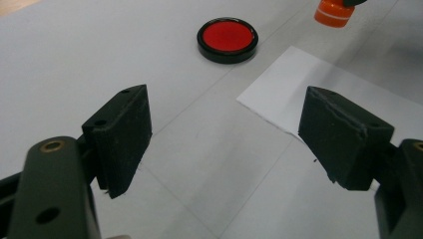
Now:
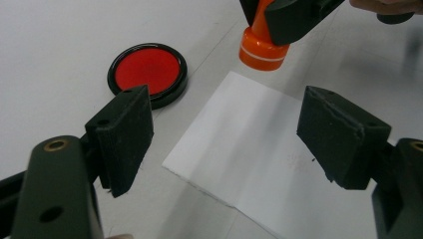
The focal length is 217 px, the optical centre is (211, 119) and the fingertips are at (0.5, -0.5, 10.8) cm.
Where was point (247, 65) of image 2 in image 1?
[320, 22]
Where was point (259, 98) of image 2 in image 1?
[314, 66]
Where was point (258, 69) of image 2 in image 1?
[329, 25]
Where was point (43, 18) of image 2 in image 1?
out of view
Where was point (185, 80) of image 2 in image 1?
[256, 45]
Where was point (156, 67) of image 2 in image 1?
[234, 34]
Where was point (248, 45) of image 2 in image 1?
[324, 7]
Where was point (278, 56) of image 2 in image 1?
[345, 16]
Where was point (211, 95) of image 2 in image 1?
[274, 60]
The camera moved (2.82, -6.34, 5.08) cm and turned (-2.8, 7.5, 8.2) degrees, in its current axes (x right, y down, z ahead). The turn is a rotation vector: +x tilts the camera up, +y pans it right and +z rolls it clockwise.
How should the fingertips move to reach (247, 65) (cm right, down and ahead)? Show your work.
Match in image 1: (320, 22)
Lens distortion: small
With the camera's turn undone = (320, 22) rotated by (2.8, -7.5, -8.2) degrees = (274, 2)
Shift in y = 2 - 65 = -63 px
Pixels from centre = 2 - 119 = -117 px
Depth = (focal length · move down - pixels from centre · move ahead) / shift = (217 · (-6.34) - (-117) · 5.08) / (-63) = (-1375.78 - (-594.36)) / (-63) = -781.42 / (-63) = 12.4 cm
Right of the camera = (x - centre x) · depth / focal length = (247 - 211) · 12.4 / 217 = 2.1 cm
Down from the camera = (y - centre y) · depth / focal length = (65 - 119) · 12.4 / 217 = -3.1 cm
Offset = (right, down, depth) - fingertips = (2.1, -3.1, 12.4) - (0.5, -0.5, 10.8) = (1.6, -2.6, 1.6) cm
Between the fingers? no
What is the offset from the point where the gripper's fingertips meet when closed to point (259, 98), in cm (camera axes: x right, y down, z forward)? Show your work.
Match in image 1: (314, 66)
Lens distortion: small
With the camera's turn undone = (314, 66) rotated by (2.8, -7.5, -8.2) degrees = (273, 46)
Shift in y = 46 - 98 = -52 px
Pixels from centre = 46 - 119 = -73 px
Depth = (focal length · move down - pixels from centre · move ahead) / shift = (217 · (-6.34) - (-73) · 5.08) / (-52) = (-1375.78 - (-370.84)) / (-52) = -1004.94 / (-52) = 19.3 cm
Right of the camera = (x - centre x) · depth / focal length = (259 - 211) · 19.3 / 217 = 4.3 cm
Down from the camera = (y - centre y) · depth / focal length = (98 - 119) · 19.3 / 217 = -1.9 cm
Offset = (right, down, depth) - fingertips = (4.3, -1.9, 19.3) - (0.5, -0.5, 10.8) = (3.8, -1.4, 8.5) cm
Between the fingers? no
